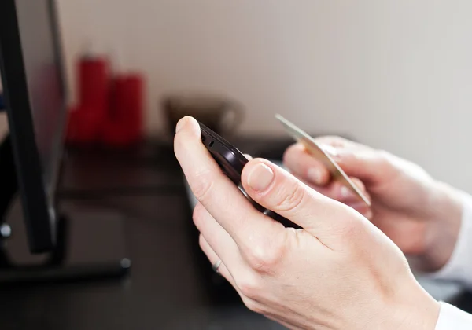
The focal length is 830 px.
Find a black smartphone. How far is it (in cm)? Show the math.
Location: (234, 166)
Endpoints: (198, 122), (292, 227)
Span in pixels = √((292 - 198)² + (227 - 122)²) = 141 px
True span ≈ 7.4 cm
Distance = focal length × true span / span in pixels = 830 × 7.4 / 141 = 43.6 cm
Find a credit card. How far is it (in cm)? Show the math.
Location: (322, 157)
Endpoints: (278, 114), (370, 204)
Span in pixels = √((370 - 278)² + (204 - 114)²) = 129 px
True span ≈ 8.5 cm
Distance = focal length × true span / span in pixels = 830 × 8.5 / 129 = 54.7 cm
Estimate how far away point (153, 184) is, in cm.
79.6
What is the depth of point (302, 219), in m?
0.45
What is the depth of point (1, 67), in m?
0.48
